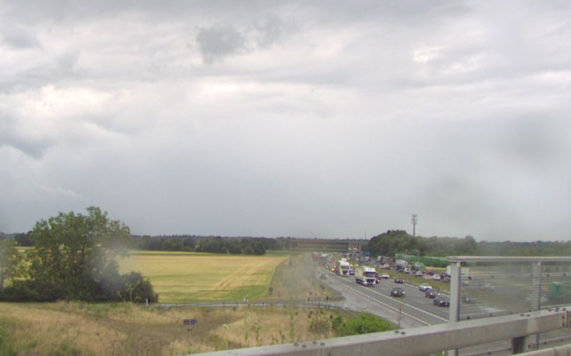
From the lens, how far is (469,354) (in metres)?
7.84

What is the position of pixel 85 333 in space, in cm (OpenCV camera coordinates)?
(-1954, 1448, 6796)

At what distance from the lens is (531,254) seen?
903 centimetres

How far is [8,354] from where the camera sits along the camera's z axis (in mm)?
62405

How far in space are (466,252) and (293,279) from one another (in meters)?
2.25

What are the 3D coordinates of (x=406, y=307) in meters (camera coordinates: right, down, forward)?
(1.51, 1.61, 9.66)

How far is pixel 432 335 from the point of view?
5285 millimetres

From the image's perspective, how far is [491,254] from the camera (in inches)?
325

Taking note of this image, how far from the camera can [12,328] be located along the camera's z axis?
224 ft

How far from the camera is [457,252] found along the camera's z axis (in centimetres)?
778

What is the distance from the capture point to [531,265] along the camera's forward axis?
8.98 metres

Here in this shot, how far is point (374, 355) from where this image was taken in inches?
2308

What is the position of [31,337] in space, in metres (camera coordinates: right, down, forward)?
(-24.42, 14.70, 66.04)
